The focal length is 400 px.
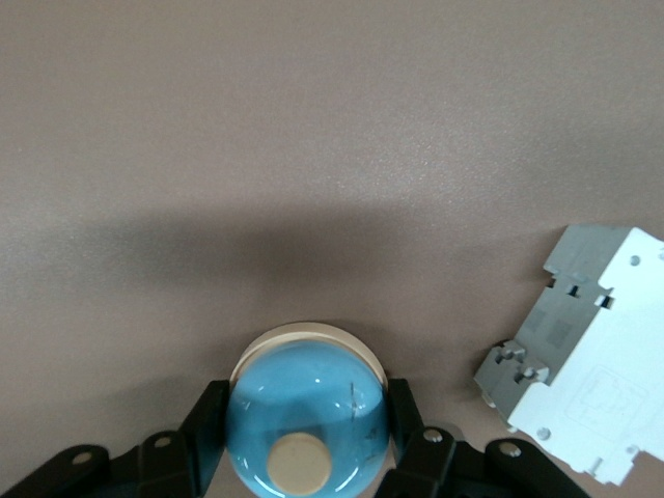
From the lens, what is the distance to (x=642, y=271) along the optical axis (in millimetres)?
122

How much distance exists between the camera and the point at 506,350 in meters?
0.151

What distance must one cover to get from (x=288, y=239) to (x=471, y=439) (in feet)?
0.364

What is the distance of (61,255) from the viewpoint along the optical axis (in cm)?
15.9

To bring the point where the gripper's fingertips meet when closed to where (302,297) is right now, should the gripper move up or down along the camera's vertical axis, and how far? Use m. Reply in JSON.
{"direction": "up", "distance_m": 0.041}

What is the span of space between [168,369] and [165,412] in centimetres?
1.8

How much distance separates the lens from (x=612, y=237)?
0.127 m

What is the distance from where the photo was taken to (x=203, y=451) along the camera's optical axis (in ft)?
0.400

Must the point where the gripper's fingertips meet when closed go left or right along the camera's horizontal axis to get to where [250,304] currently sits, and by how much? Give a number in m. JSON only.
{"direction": "left", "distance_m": 0.023}

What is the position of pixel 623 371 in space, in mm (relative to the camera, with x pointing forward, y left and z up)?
(125, -91, -38)

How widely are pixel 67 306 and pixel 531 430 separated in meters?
0.178

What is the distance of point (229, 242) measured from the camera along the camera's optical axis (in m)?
0.158

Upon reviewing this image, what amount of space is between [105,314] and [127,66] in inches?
3.84

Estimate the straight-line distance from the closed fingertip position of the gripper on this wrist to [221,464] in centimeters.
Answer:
4.7

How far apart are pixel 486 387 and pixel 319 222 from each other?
89 millimetres

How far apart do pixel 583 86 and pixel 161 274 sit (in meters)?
0.178

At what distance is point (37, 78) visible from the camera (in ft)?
0.501

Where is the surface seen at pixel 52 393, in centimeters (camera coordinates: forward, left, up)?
(16.5, 11.7, -5.9)

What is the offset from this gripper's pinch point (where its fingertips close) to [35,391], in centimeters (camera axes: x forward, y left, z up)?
(0.1, 11.3, 0.1)

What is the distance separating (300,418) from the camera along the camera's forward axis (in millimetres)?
126

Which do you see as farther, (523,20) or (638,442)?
(523,20)

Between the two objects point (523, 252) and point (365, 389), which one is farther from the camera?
point (523, 252)

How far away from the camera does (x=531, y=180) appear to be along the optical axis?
0.503 ft

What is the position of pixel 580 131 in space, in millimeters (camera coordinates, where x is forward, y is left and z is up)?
(151, -93, 45)
